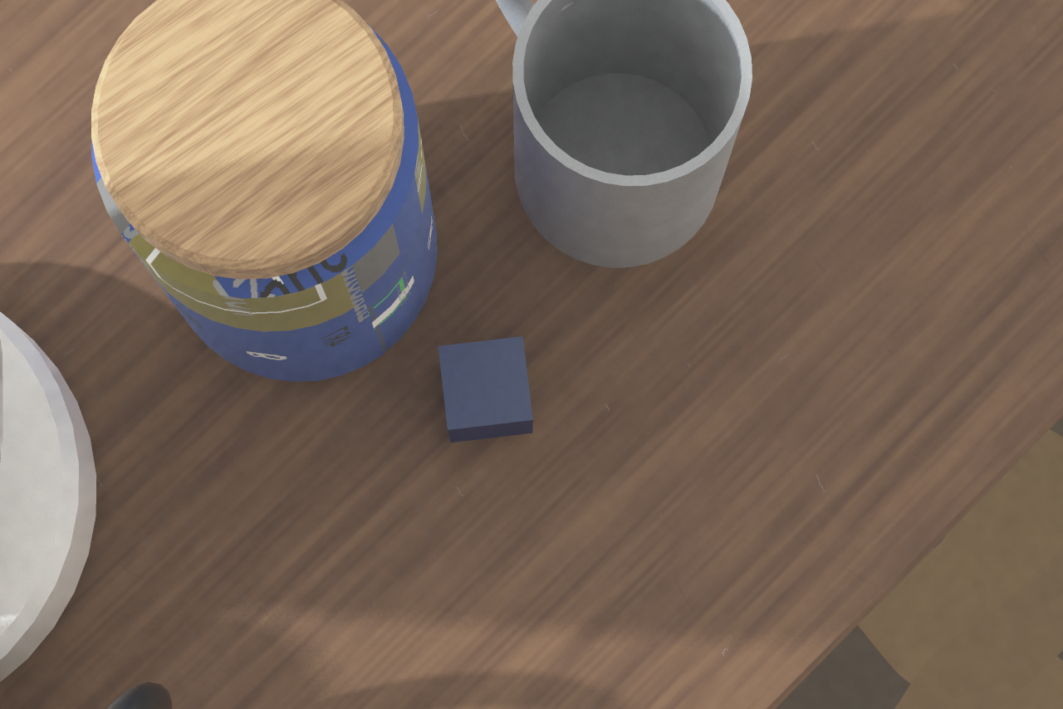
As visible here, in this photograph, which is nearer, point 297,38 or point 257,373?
point 297,38

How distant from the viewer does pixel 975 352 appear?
0.686 meters

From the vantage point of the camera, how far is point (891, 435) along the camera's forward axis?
0.681m

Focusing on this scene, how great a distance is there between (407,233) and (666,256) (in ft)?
0.416

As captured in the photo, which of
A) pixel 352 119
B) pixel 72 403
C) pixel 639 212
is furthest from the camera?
pixel 72 403

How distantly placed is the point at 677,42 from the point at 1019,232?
0.130m

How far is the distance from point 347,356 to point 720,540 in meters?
0.129

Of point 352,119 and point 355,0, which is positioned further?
point 355,0

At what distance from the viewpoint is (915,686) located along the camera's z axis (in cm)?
138.0

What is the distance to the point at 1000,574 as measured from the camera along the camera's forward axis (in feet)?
4.570

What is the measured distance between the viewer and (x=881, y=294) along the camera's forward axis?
0.689 m

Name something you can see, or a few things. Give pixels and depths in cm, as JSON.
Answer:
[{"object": "cube", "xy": [486, 389], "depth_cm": 65.7}]

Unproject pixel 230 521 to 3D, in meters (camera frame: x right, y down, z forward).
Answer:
(-0.093, 0.052, 0.675)

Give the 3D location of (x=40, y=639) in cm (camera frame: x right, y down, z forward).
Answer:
(-14.9, 8.6, 66.0)

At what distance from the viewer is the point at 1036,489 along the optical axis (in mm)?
1403

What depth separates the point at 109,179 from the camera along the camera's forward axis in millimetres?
543

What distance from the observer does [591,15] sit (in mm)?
640

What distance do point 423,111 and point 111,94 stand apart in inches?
6.66
